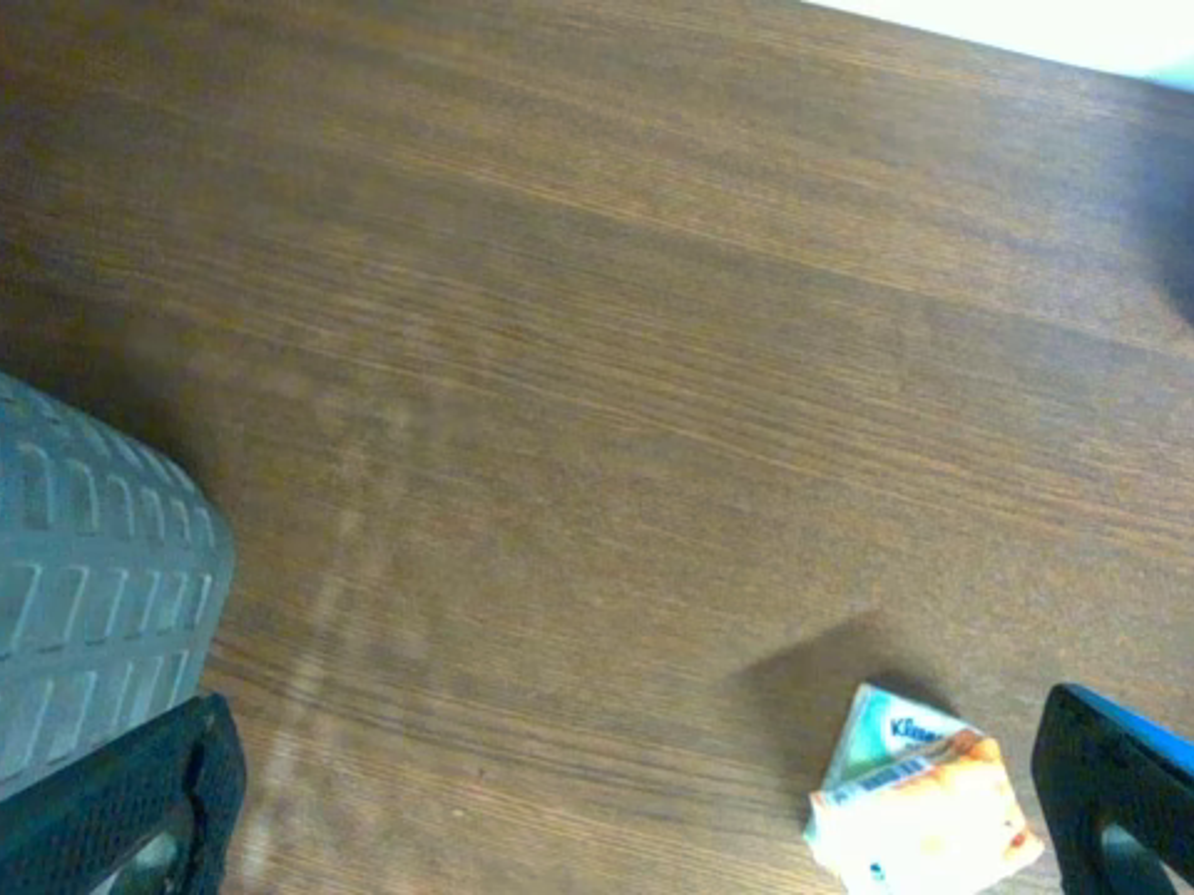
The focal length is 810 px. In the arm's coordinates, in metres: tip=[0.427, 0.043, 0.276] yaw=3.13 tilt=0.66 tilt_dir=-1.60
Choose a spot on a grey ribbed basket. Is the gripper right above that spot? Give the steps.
Grey ribbed basket: at (41, 543)
Where the gripper would land: (634, 646)
Offset right in the picture ≈ -0.167 m
Offset up in the picture ≈ 0.032 m
Picture right, in the arm's axes = (cos(yaw), sin(yaw)) = (cos(3.13), sin(3.13)) = (-1.000, 0.012)
Picture up, in the arm's axes = (-sin(yaw), cos(yaw)) = (-0.012, -1.000)
Move = offset right × picture right + offset up × picture up = -0.167 × (-1.000, 0.012) + 0.032 × (-0.012, -1.000) = (0.167, -0.034) m
Goal = tip + move = (0.427, 0.043) + (0.167, -0.034) = (0.594, 0.009) m
Distance to move = √(0.167² + (-0.034)²) = 0.170 m
Lined up (within 0.02 m)? 0.170 ≥ 0.02, so no
